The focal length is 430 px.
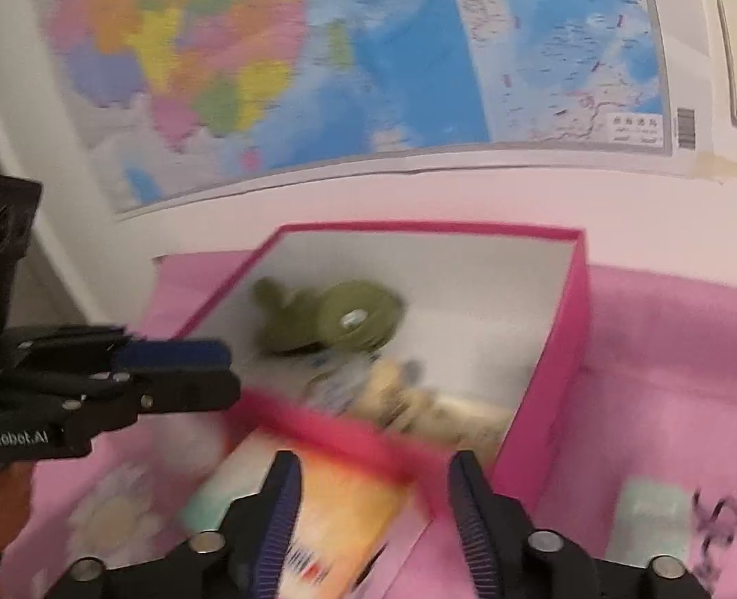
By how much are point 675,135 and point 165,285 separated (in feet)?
2.268

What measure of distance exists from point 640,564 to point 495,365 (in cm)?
17.9

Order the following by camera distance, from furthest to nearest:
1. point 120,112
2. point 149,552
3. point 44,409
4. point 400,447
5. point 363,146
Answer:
1. point 120,112
2. point 363,146
3. point 149,552
4. point 400,447
5. point 44,409

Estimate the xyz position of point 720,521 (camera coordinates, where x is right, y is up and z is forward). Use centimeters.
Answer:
(19.8, -11.6, 15.1)

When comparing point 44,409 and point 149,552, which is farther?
point 149,552

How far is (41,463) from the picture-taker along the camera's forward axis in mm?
400

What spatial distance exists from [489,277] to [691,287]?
159 mm

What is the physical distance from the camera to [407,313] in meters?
0.387

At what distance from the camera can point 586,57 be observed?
8.51 inches

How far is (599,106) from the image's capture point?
0.232 metres

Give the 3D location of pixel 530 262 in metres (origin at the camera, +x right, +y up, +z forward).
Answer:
(0.113, 0.028, 0.284)

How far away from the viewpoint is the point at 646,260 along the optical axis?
271 millimetres

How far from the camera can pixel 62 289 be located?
4.030 feet

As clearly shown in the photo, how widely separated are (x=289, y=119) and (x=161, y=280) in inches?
16.07

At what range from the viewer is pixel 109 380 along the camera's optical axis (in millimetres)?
135

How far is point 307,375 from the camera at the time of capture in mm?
353

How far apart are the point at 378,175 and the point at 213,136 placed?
224mm

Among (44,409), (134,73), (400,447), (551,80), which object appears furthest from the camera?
(134,73)

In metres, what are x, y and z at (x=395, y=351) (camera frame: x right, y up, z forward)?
(0.023, -0.043, 0.354)

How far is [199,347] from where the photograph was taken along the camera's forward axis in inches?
7.46

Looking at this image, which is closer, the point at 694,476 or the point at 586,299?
the point at 694,476

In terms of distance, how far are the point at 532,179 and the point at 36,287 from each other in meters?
1.529

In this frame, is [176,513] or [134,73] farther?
[134,73]
